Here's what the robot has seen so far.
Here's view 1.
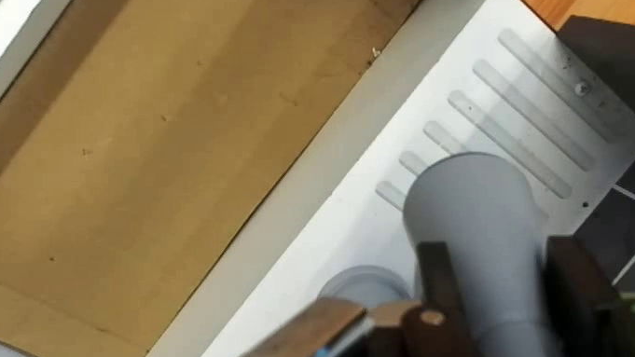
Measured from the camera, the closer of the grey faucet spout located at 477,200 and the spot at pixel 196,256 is the grey faucet spout located at 477,200.
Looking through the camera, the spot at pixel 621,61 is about 27 cm away.
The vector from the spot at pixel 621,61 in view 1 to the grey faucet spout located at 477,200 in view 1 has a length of 14 cm.
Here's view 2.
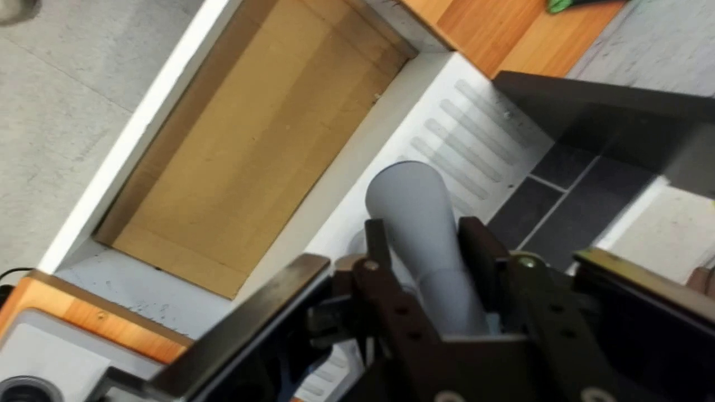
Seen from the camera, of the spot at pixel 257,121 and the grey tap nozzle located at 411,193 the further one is the spot at pixel 257,121.
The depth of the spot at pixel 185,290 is 40 cm.
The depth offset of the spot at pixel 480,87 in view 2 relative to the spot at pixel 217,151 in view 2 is -7 cm.
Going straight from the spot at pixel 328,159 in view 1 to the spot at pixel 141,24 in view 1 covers 12 cm.
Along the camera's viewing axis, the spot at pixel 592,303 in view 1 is 13 cm out.
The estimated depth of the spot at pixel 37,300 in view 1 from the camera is 41 cm.
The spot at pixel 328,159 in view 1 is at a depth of 36 cm.
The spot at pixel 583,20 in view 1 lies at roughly 30 cm from the camera.
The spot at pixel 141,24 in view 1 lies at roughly 37 cm from the camera.
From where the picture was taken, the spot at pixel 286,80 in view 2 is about 37 cm away.
